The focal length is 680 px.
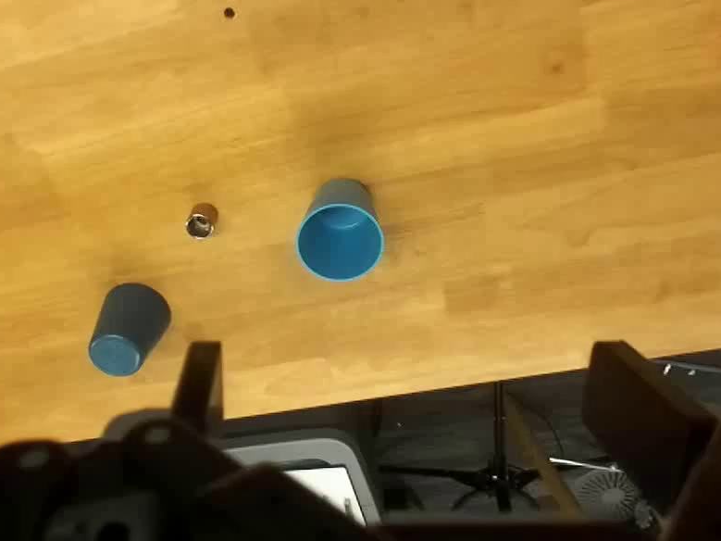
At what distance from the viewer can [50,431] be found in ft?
2.785

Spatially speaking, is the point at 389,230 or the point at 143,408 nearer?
the point at 389,230

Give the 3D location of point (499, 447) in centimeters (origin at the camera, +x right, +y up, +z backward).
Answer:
(33.7, -43.6, -170.0)

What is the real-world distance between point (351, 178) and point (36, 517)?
588 millimetres

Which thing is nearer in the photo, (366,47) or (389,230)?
(366,47)

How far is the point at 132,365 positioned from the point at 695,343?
582 mm

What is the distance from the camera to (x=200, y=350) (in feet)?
0.477

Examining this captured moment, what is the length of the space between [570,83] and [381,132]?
16.5cm

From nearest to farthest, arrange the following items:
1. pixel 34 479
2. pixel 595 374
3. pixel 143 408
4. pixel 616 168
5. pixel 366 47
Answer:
1. pixel 34 479
2. pixel 595 374
3. pixel 366 47
4. pixel 616 168
5. pixel 143 408

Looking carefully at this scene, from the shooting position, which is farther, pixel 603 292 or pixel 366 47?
pixel 603 292

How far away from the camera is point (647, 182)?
656 millimetres

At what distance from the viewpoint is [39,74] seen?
0.614 meters

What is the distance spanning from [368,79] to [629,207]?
0.274m

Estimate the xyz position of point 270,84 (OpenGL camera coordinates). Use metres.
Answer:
(-0.082, 0.168, -0.616)

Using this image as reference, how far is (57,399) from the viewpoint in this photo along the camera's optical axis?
32.28 inches

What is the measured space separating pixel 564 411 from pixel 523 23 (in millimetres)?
1356

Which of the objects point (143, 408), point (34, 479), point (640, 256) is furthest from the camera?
point (143, 408)

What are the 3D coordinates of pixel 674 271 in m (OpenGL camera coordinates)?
(0.305, -0.002, -0.703)

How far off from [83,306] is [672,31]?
2.077ft

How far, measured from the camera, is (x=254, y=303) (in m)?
0.739

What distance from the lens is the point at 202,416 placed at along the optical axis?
121 millimetres

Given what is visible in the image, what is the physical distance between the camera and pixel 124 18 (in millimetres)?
588

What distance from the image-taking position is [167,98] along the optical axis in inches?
24.53
